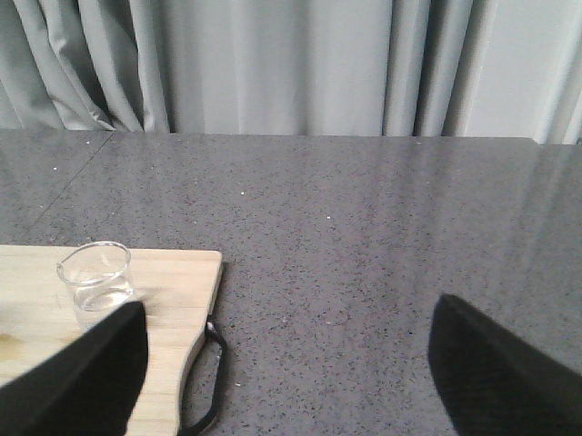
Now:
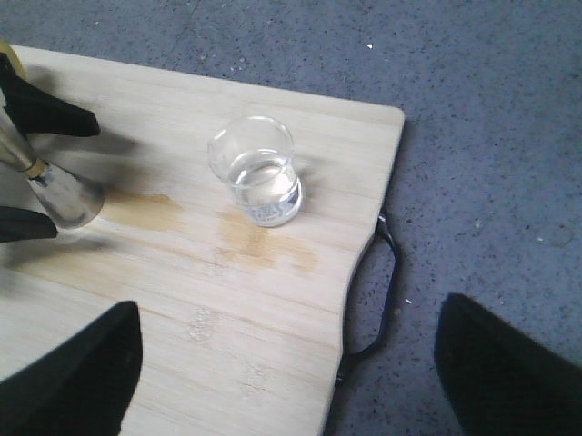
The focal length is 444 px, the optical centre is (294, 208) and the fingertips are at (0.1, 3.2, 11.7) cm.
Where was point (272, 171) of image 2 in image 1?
[114, 294]
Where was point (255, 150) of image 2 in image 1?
[100, 275]
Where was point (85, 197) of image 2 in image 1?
out of view
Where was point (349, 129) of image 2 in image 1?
[180, 266]
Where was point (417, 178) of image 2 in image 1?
[237, 297]
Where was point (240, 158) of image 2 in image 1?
[85, 281]
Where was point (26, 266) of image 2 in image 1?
out of view
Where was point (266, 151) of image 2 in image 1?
[109, 275]
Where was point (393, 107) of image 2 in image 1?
[213, 251]
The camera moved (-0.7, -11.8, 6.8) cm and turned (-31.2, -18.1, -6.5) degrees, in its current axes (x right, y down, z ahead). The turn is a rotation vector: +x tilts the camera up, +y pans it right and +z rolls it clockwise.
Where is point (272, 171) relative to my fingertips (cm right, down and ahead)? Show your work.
In image 1: (114, 294)
Lens distortion: small
Without the rotation = (114, 294) rotated by (31.2, 18.1, 6.5) degrees = (266, 32)
Disparity in y = 32 - 171 = -139 px
Pixels from centre = 32 - 208 = -176 px
Depth = (focal length · move down - pixels from centre · move ahead) / disparity = (444 · (-11.8) - (-176) · 6.8) / (-139) = (-5239.2 - (-1196.8)) / (-139) = -4042.4 / (-139) = 29.1 cm
Right of the camera = (x - centre x) · depth / focal length = (272 - 294) · 29.1 / 444 = -1.4 cm
Down from the camera = (y - centre y) · depth / focal length = (171 - 208) · 29.1 / 444 = -2.4 cm
Offset = (right, down, depth) - fingertips = (-1.4, -2.4, 29.1) - (0.1, 3.2, 11.7) = (-1.5, -5.6, 17.4) cm
Would the fingertips close on that exact spot? no
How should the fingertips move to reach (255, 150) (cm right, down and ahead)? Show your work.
In image 1: (100, 275)
Lens distortion: small
Without the rotation = (100, 275) rotated by (31.2, 18.1, 6.5) degrees = (253, 11)
Disparity in y = 11 - 150 = -139 px
Pixels from centre = 11 - 208 = -197 px
Depth = (focal length · move down - pixels from centre · move ahead) / disparity = (444 · (-11.8) - (-197) · 6.8) / (-139) = (-5239.2 - (-1339.6)) / (-139) = -3899.6 / (-139) = 28.1 cm
Right of the camera = (x - centre x) · depth / focal length = (255 - 294) · 28.1 / 444 = -2.5 cm
Down from the camera = (y - centre y) · depth / focal length = (150 - 208) · 28.1 / 444 = -3.7 cm
Offset = (right, down, depth) - fingertips = (-2.5, -3.7, 28.1) - (0.1, 3.2, 11.7) = (-2.6, -6.9, 16.4) cm
Would the fingertips close on that exact spot? no
